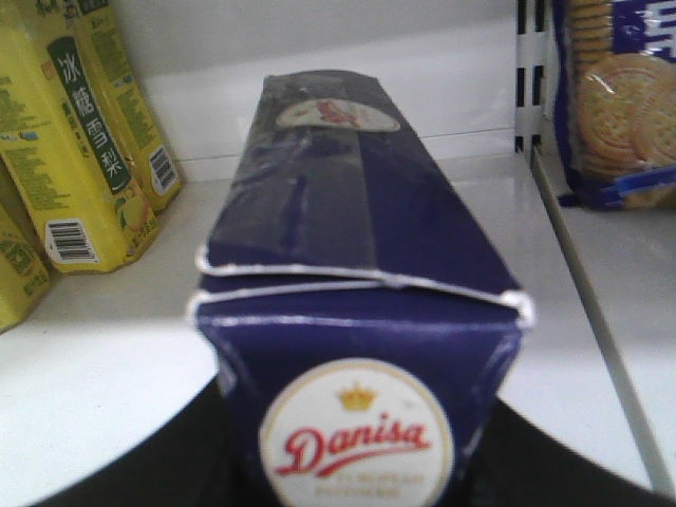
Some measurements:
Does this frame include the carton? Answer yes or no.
yes
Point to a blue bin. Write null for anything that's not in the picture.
null
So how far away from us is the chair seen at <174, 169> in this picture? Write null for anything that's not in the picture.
null
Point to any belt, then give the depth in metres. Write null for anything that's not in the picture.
null
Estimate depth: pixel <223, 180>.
Somewhere near 0.426 meters.
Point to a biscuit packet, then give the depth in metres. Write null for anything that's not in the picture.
<623, 95>, 0.264 meters
